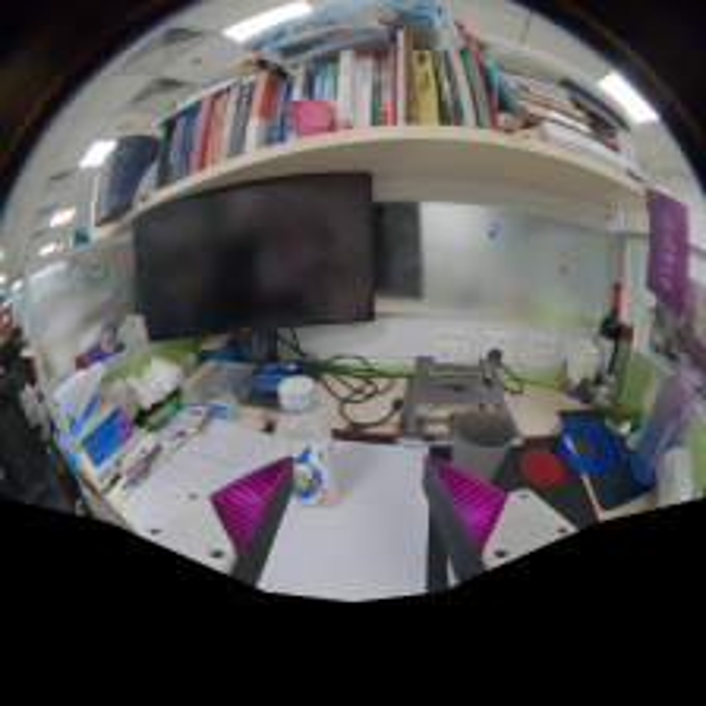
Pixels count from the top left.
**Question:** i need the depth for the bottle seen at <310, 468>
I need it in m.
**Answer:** Around 0.284 m

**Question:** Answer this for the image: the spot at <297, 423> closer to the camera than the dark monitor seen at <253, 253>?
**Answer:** Yes

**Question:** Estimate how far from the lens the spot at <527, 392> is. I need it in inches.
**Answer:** Around 21.5 in

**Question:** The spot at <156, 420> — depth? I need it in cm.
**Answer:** Around 46.9 cm

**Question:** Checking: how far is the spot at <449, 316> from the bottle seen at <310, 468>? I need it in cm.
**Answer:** Around 46.6 cm

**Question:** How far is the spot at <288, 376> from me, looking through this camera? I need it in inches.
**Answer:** Around 23.3 in

